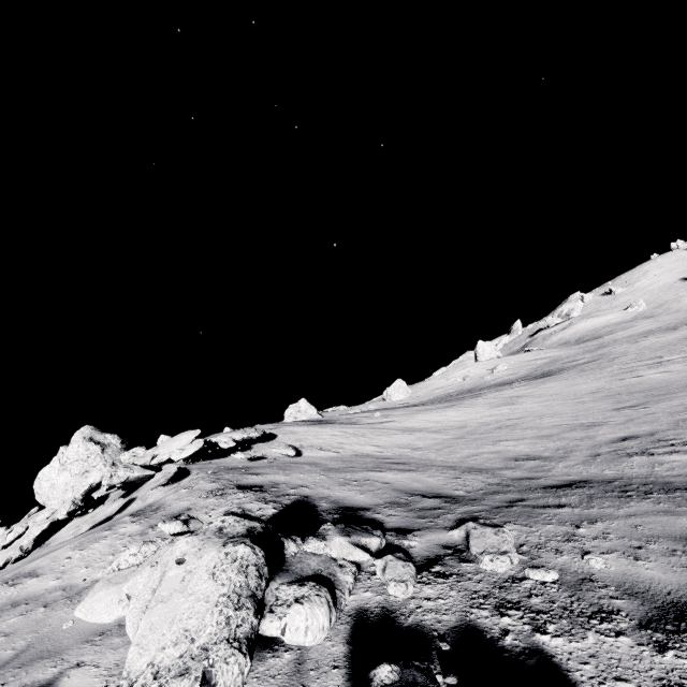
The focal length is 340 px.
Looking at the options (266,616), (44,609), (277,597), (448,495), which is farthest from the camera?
(448,495)

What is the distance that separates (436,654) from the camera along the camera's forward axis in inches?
108

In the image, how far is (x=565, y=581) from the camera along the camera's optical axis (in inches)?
135

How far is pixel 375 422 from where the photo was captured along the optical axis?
743 inches

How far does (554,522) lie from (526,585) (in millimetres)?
1631

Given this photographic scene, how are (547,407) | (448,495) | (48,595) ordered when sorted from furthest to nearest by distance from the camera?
(547,407), (448,495), (48,595)

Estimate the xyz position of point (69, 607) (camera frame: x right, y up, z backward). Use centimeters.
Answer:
(-347, -333, -434)

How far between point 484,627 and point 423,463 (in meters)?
6.94

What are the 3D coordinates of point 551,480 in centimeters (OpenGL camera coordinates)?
(435, -287, -719)

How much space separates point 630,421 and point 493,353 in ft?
128

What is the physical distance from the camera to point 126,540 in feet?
19.5

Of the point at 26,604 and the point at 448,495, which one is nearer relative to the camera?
the point at 26,604

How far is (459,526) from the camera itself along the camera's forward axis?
4.78 m

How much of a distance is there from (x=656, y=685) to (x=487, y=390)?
28216 millimetres

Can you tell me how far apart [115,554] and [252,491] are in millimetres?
2361

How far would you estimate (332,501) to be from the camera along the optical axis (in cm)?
637

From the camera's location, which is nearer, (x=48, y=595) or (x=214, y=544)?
(x=214, y=544)

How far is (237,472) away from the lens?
8.40m

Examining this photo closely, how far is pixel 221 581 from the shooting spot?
255 cm

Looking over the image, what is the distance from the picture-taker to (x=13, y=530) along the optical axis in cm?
651

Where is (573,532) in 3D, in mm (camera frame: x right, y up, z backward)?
(2891, -2379, -4312)

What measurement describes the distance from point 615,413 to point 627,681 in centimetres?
1275

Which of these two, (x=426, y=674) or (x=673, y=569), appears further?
(x=673, y=569)
